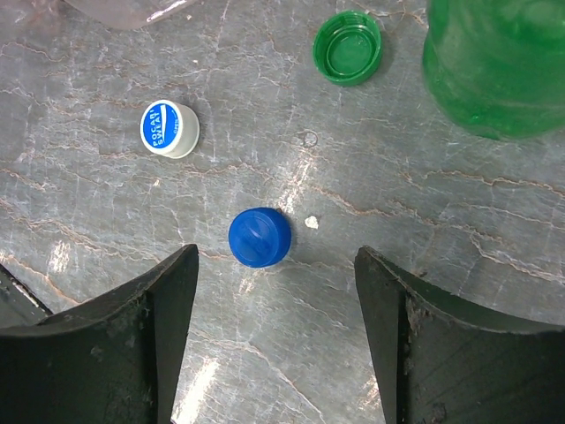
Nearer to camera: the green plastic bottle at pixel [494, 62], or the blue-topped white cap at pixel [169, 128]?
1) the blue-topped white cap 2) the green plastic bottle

2

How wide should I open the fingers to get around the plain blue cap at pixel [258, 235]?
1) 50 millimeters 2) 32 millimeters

2

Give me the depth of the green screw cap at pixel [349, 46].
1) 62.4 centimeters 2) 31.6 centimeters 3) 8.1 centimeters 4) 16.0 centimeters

4

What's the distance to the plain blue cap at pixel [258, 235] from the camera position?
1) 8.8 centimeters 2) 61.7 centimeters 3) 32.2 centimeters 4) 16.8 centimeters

4

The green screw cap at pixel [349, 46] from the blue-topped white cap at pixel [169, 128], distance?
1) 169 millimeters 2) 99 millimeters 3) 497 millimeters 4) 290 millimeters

2

